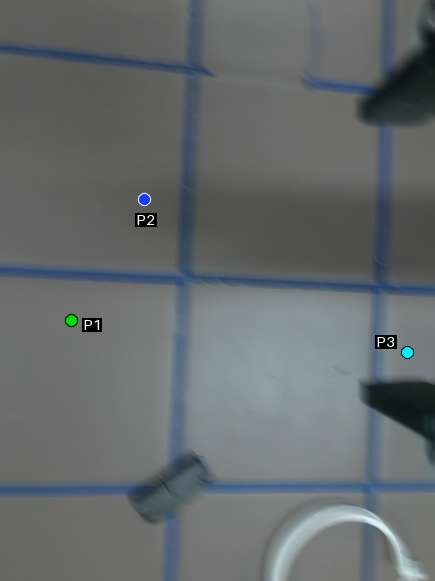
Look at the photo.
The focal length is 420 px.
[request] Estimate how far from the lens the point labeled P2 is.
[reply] 480 millimeters
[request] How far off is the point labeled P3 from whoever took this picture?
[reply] 519 millimeters
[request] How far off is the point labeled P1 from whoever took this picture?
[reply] 469 millimeters
